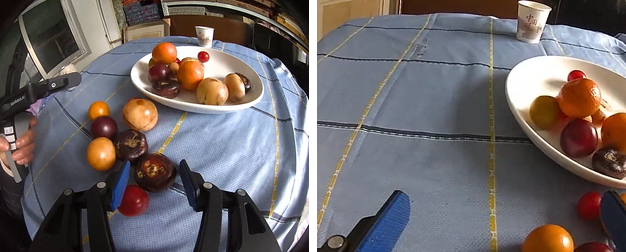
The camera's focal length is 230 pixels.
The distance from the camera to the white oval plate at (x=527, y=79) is 30.8 centimeters.
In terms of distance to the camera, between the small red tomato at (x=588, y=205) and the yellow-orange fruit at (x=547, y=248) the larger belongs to the small red tomato.
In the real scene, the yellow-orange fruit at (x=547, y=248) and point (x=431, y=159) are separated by 13.8 centimeters, point to point.
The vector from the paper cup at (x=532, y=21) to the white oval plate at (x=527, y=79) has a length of 20.5 centimeters.
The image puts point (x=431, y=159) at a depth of 22.8 centimeters.
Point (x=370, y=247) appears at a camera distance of 7.3 centimeters.
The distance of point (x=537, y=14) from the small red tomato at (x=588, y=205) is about 38.9 centimeters.
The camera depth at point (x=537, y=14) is 42.3 centimeters.
